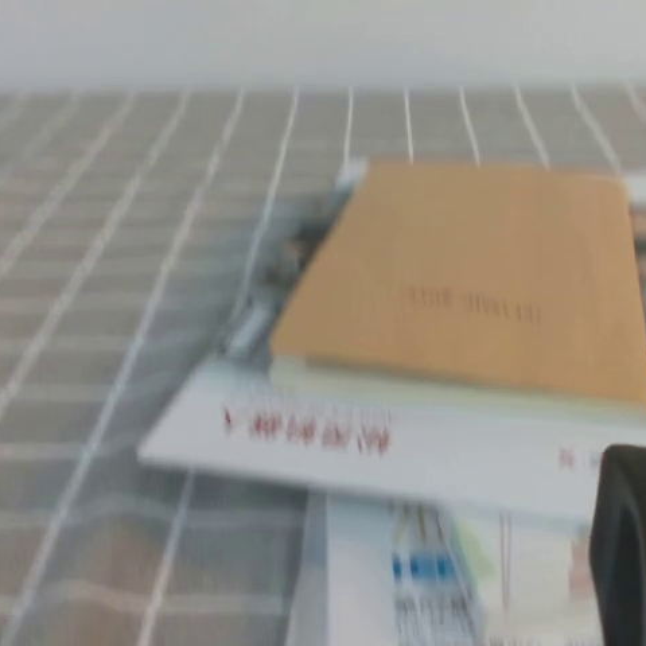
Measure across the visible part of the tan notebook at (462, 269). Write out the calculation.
Actual span ≈ 14.0 cm
Edge pixels: (320, 249), (640, 294)
Span in pixels = sqrt((640 - 320)^2 + (294 - 249)^2) = 323 px
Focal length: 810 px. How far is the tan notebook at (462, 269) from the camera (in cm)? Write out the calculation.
Depth = focal length * actual span / span in pixels = 810 * 14.0 / 323 = 35.1 cm
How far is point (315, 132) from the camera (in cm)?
63.8
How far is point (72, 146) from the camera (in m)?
0.630
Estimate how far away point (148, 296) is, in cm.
43.8
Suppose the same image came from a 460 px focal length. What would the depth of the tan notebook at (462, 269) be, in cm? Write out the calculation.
Depth = focal length * actual span / span in pixels = 460 * 14.0 / 323 = 19.9 cm
